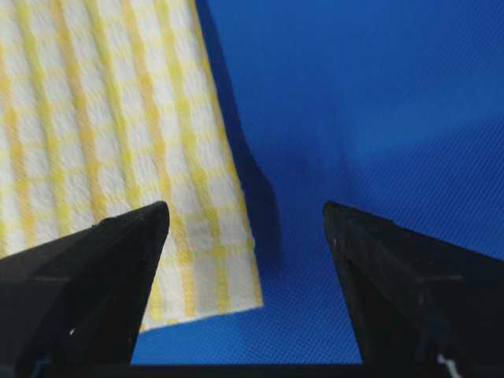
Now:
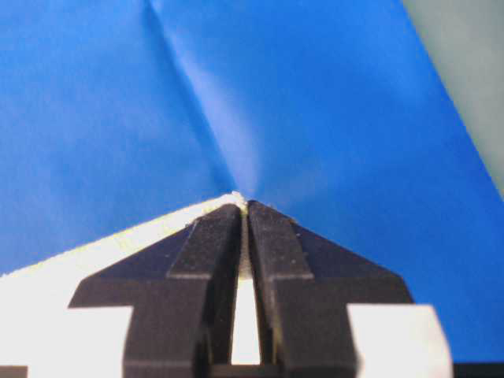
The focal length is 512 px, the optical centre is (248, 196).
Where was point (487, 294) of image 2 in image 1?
out of view
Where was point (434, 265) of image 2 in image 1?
out of view
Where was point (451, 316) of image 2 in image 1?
out of view
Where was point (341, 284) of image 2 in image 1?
on the gripper
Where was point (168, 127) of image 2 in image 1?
out of view
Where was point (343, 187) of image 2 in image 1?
out of view
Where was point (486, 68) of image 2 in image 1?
out of view
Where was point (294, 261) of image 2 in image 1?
on the gripper
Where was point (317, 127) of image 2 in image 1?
out of view
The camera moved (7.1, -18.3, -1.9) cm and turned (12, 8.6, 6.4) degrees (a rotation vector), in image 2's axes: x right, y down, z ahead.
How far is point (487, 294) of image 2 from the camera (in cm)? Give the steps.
In image 1: out of view, so can't triangulate
Depth by eye ~ 24.0 cm
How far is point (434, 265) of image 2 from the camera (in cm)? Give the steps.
In image 1: out of view, so can't triangulate
Depth by eye ~ 24.4 cm
